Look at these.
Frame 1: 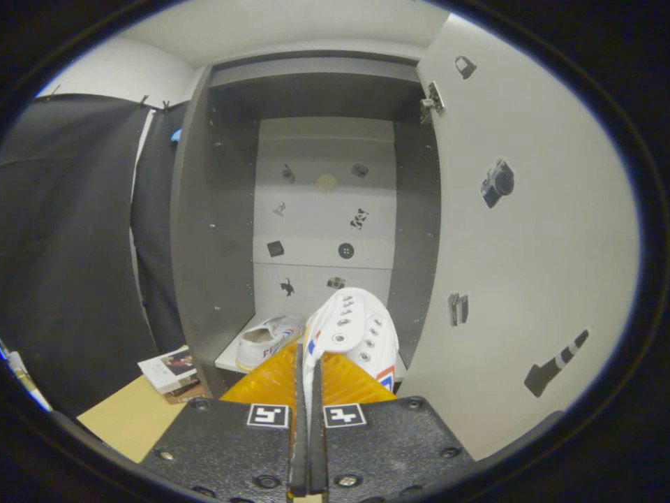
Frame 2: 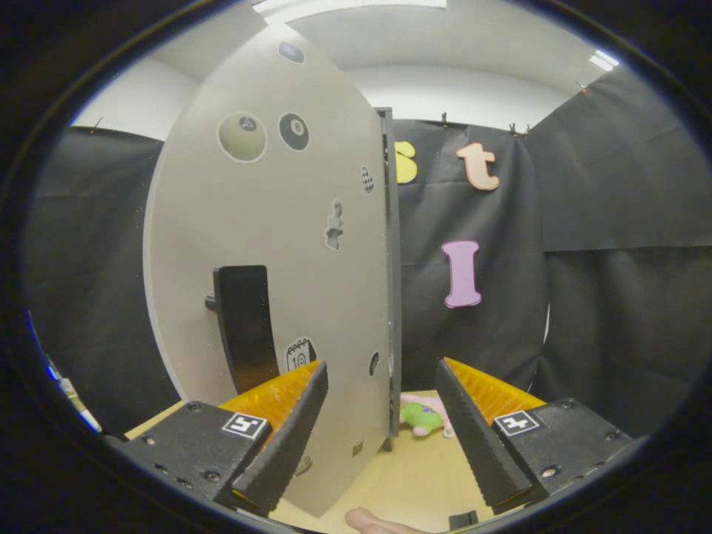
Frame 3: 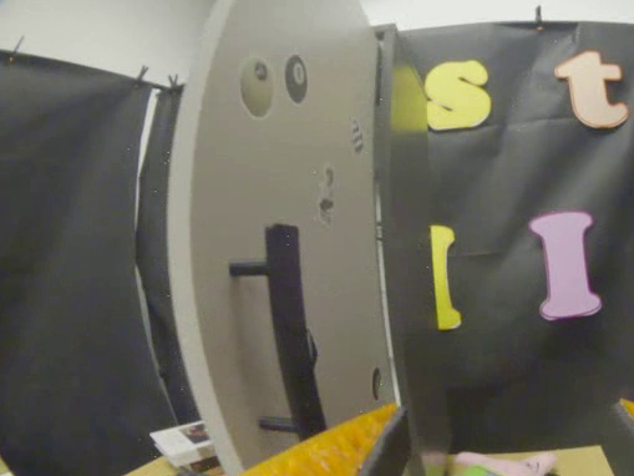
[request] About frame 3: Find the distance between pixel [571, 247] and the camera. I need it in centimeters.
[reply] Somewhere near 84.9 cm.
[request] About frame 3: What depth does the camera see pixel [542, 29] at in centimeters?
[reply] Looks like 92.1 cm.
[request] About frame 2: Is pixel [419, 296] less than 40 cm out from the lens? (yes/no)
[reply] No
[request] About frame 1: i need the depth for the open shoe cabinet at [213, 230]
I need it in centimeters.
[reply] About 31.6 cm from the camera.
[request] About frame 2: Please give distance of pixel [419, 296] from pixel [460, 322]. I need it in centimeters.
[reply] It's about 23.1 cm.
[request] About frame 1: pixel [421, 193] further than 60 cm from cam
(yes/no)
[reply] No
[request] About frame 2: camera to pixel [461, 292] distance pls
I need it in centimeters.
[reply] 92.3 cm from the camera.
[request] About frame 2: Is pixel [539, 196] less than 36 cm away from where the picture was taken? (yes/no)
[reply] No
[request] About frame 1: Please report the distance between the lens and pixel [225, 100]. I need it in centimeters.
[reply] About 27.0 cm from the camera.
